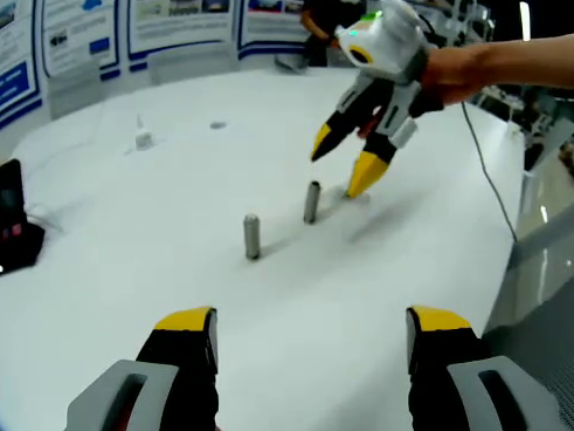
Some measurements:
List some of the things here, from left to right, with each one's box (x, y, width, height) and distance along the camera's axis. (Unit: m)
1. small white bottle: [136, 115, 17, 36]; 0.388 m
2. silver metal cylinder: [243, 214, 18, 46]; 0.225 m
3. silver metal cylinder: [304, 182, 16, 42]; 0.279 m

